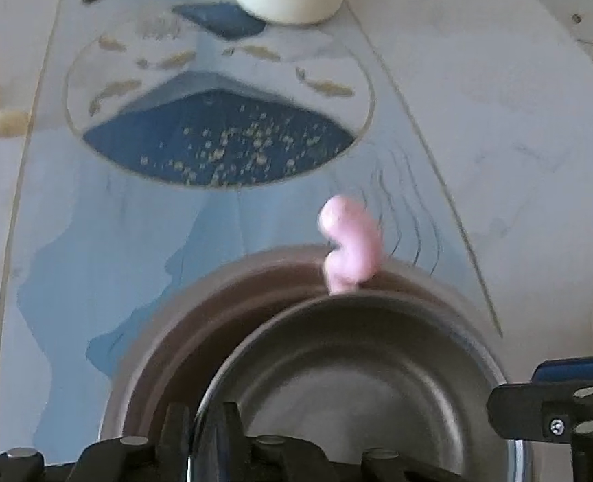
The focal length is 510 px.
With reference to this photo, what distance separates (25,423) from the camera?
225 millimetres

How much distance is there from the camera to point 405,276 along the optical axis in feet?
0.655

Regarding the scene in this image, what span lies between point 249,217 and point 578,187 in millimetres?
282

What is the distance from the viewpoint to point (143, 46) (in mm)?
417

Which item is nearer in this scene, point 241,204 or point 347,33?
point 241,204

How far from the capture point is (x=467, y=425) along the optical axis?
7.11 inches

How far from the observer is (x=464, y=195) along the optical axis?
35.9cm

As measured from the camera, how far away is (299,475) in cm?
8.6

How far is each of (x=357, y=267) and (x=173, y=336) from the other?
0.244 ft

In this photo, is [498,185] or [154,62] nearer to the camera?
[498,185]

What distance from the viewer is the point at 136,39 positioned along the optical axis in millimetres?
423

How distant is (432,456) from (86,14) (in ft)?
1.571

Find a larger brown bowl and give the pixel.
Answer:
(167, 336)

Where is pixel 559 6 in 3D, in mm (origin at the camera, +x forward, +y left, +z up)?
(1040, -661, 572)

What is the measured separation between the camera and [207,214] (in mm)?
317

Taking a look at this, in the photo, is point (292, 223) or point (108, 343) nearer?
point (108, 343)

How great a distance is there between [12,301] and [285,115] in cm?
23.4

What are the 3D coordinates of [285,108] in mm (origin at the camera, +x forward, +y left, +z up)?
(386, 6, 101)
